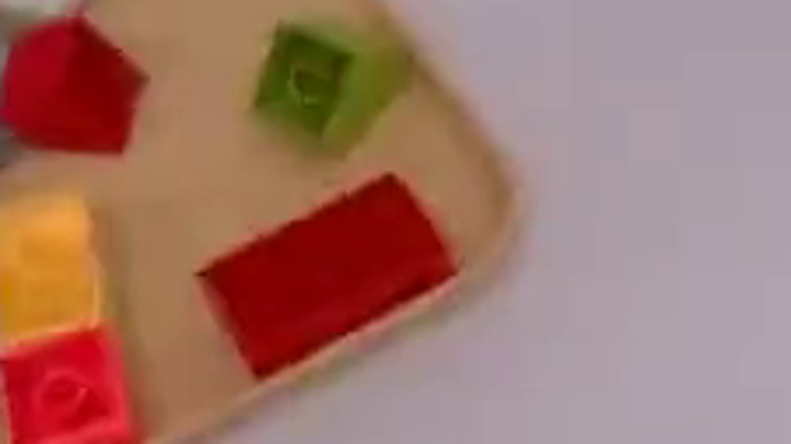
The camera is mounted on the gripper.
Prompt: I'm curious how wide the red block at pixel (306, 284) is.
Response: Looks like 3.4 centimeters.

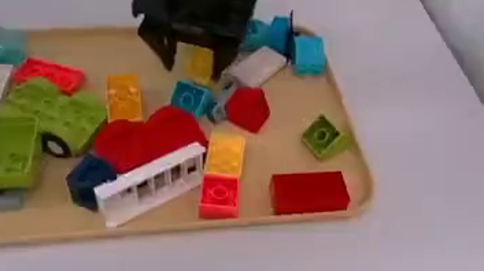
Prompt: I'm curious how wide the small yellow block at pixel (225, 158) is.
Response: Looks like 3.1 centimeters.

